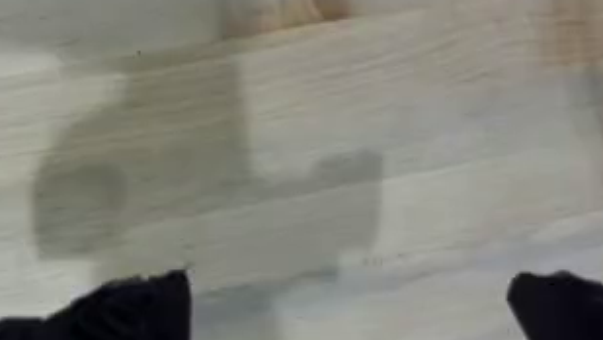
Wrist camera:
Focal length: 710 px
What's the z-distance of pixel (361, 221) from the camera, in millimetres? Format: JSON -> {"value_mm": 425}
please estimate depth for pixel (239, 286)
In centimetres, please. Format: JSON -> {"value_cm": 40.9}
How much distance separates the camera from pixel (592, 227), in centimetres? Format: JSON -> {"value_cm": 46.8}
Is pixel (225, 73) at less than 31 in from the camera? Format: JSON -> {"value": true}
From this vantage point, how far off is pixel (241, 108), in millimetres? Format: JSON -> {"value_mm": 396}
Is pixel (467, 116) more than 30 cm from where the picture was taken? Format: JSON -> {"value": true}
